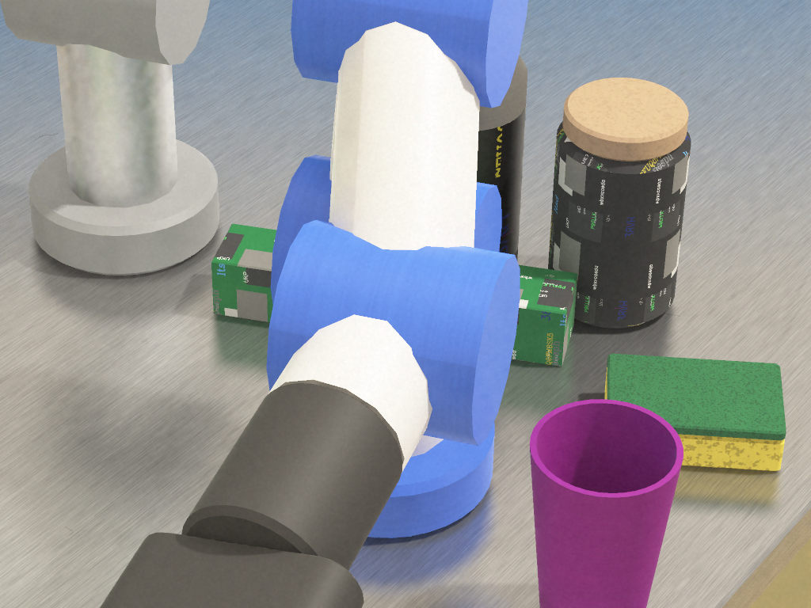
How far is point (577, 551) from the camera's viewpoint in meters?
1.000

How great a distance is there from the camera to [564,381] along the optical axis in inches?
47.88

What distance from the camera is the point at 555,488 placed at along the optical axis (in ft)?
3.224

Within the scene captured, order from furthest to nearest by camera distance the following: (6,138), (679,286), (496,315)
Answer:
1. (6,138)
2. (679,286)
3. (496,315)

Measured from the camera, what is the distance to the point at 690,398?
3.808 feet

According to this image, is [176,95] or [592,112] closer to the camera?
[592,112]

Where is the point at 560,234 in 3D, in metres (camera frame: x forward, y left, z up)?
(1.237, -0.087, 0.039)

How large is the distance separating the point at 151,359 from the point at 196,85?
0.995 feet

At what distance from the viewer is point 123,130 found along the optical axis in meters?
1.257

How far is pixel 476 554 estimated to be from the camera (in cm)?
110.1

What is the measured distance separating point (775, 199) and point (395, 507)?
401mm

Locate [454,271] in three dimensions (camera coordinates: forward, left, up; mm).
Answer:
(940, -21, 14)

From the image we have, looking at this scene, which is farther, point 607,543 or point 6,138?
point 6,138

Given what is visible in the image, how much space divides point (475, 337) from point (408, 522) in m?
0.201

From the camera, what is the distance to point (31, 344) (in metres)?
1.236

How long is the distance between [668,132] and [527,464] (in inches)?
7.73

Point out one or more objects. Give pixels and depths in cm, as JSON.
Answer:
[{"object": "sponge", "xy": [708, 406], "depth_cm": 115.6}, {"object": "cup", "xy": [595, 526], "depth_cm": 98.5}]

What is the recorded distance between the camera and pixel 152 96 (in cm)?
125.5
